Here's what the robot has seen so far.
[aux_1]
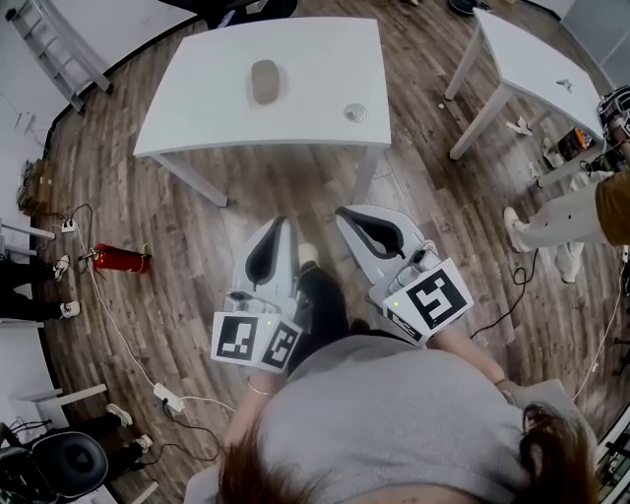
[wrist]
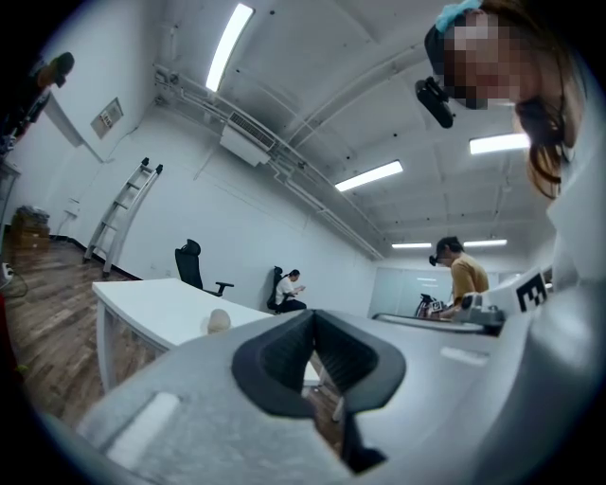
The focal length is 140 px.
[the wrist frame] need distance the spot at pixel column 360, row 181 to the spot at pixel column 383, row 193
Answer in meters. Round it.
Approx. 1.6 metres
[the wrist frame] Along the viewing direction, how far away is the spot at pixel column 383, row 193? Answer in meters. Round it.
Approx. 3.4 metres
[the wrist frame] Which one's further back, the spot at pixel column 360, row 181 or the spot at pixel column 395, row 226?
The spot at pixel column 395, row 226
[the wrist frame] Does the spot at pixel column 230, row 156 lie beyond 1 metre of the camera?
Yes
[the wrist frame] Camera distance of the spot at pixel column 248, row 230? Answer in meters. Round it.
Approx. 2.6 metres
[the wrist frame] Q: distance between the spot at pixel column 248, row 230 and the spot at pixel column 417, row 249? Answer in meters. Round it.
Approx. 5.2 metres
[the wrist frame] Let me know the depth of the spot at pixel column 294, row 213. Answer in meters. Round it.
Approx. 3.3 metres
